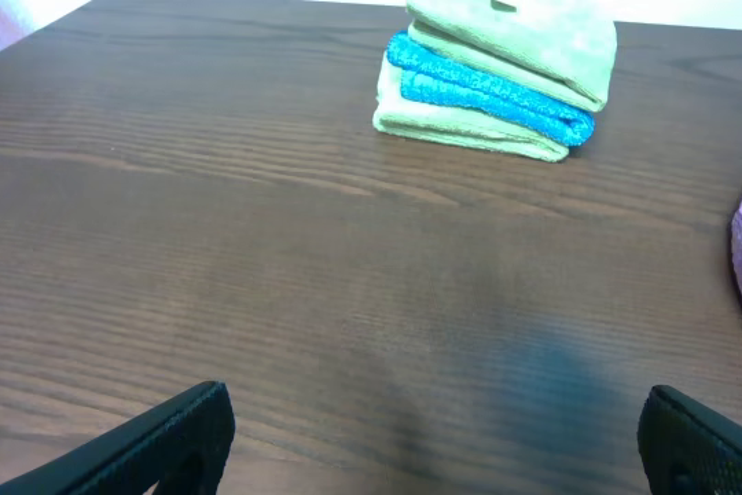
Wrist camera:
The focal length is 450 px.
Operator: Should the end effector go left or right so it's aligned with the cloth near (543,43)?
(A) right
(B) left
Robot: A
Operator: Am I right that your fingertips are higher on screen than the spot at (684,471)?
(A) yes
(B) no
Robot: A
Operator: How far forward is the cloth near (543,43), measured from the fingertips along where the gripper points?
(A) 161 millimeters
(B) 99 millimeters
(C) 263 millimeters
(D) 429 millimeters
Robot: C
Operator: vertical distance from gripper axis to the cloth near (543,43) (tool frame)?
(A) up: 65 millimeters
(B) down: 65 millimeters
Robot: A
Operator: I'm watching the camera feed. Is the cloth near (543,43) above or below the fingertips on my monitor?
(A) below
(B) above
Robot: B
